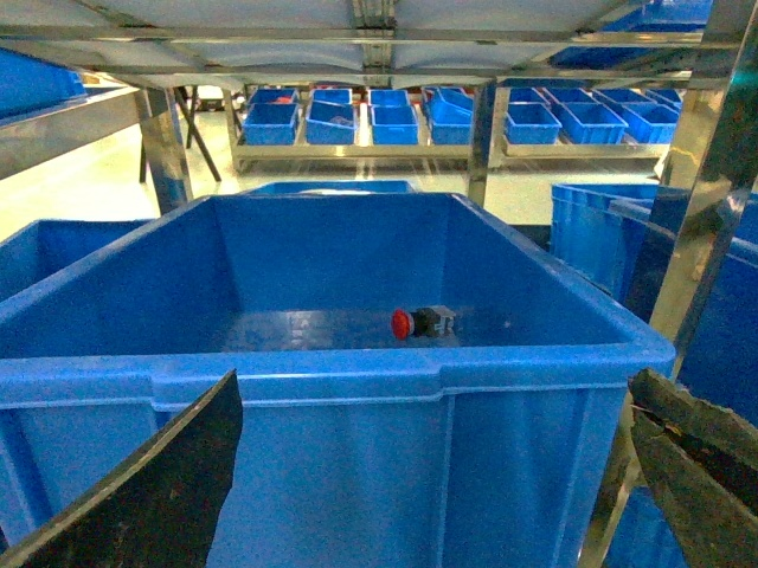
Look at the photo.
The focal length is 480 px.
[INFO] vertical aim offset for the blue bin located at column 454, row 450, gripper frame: 11.4 centimetres down
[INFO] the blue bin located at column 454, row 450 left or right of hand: right
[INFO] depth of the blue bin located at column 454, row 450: 23.4 centimetres
